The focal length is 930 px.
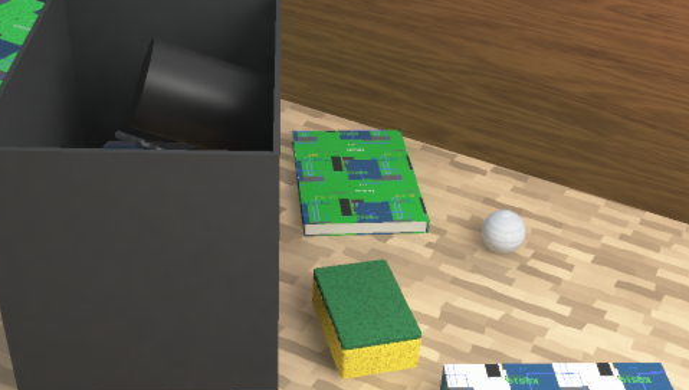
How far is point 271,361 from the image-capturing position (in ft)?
2.356

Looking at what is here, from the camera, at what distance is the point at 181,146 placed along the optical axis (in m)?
0.871

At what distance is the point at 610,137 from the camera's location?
3.816 ft

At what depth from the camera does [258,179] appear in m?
0.625

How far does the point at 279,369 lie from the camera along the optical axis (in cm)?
75.8

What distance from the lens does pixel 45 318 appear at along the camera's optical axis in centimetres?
68.2

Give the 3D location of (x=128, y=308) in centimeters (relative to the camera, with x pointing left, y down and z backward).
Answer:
(15.8, 8.3, -68.1)

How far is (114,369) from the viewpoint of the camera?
713 mm

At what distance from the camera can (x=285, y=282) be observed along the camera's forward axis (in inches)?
33.57

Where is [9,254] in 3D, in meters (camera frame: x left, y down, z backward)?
(0.232, 0.041, -0.649)

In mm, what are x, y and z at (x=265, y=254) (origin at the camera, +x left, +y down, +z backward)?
(56, 42, -660)

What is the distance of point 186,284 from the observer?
0.671 m
